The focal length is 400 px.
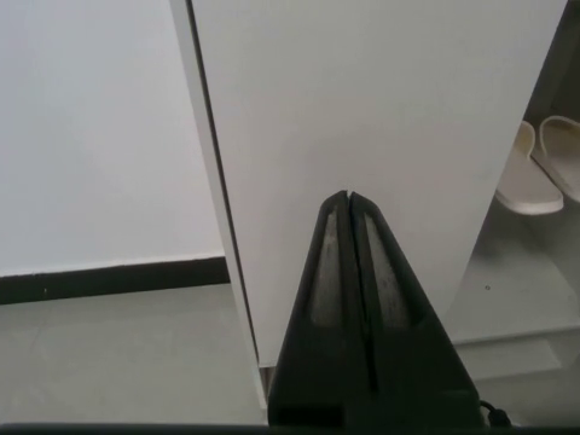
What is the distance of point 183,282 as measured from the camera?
75.8 cm

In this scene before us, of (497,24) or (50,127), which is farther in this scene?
(50,127)

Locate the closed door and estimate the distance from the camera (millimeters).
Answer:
[378,109], 268 millimeters

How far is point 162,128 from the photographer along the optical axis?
1.871ft

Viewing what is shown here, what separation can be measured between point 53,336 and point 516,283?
30.39 inches

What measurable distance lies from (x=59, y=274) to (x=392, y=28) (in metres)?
0.712

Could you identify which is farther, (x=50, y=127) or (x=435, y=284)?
(x=50, y=127)

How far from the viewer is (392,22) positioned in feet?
0.760

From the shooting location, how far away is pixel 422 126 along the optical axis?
28.1 centimetres

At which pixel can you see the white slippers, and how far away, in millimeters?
(561, 163), 434 millimeters

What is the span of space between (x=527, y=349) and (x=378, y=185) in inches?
20.22

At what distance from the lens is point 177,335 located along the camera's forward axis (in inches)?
27.52

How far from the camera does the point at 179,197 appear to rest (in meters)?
0.649

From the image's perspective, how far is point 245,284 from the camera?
369 mm

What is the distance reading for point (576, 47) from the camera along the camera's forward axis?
53.4cm

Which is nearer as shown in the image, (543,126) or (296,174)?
(296,174)

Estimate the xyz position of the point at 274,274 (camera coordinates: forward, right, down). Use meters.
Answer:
(0.365, -0.013, 0.052)

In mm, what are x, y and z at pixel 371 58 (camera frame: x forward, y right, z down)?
(245, 51, -99)

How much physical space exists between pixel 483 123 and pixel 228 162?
189mm
